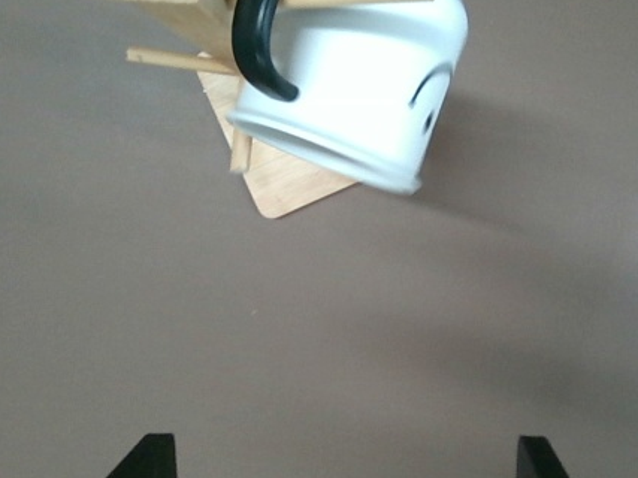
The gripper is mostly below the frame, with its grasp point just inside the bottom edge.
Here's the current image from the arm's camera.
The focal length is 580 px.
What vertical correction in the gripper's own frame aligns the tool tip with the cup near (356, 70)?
12.7 cm up
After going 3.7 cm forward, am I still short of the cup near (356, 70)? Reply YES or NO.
YES
